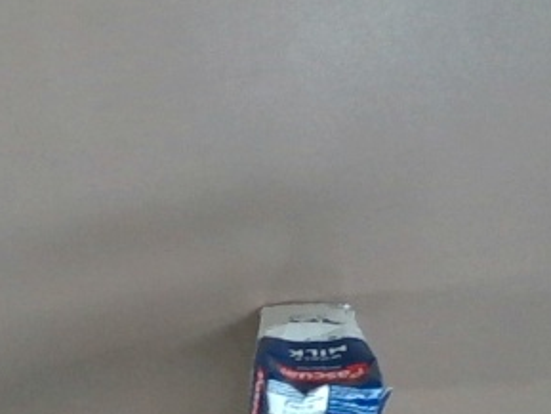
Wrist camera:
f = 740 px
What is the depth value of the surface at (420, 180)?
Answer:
About 58.3 cm
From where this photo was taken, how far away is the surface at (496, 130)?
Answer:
About 57.8 cm
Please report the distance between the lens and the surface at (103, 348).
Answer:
About 60.0 cm
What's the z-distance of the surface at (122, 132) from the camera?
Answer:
About 57.7 cm
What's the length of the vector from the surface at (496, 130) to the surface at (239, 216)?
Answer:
About 20.9 cm
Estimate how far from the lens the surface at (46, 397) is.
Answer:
About 60.6 cm
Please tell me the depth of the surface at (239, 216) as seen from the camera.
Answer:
About 58.6 cm
